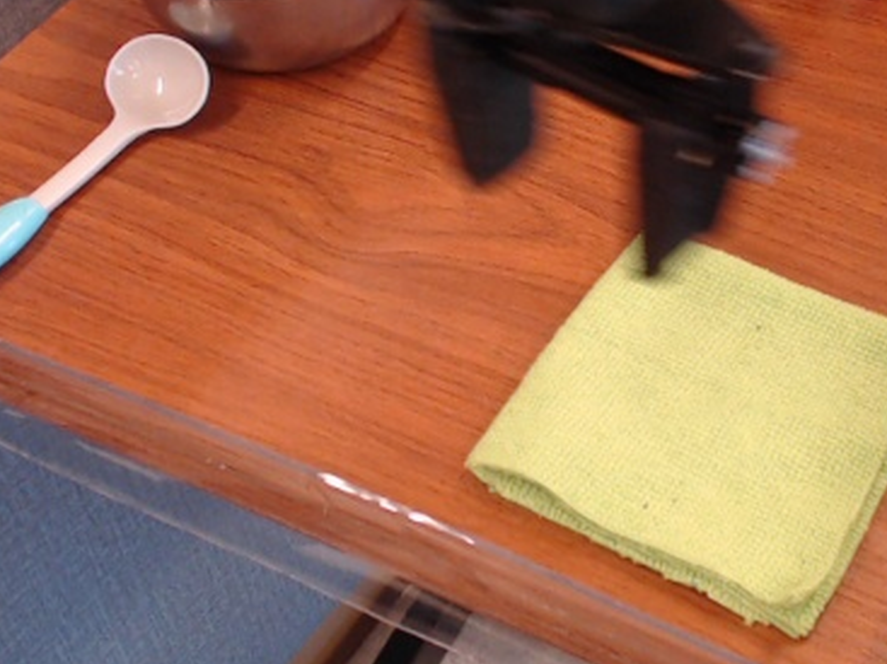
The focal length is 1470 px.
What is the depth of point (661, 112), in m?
0.30
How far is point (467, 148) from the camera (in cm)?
35.6
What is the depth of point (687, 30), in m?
0.30
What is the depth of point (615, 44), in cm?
32.3
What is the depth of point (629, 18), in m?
0.30
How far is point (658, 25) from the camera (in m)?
0.30
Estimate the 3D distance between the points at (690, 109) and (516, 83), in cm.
6.9
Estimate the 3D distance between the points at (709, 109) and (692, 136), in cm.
0.7
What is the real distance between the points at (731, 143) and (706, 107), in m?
0.009
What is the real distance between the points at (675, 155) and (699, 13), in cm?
2.9
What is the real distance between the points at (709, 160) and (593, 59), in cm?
3.5
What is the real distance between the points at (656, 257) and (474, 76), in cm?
6.1
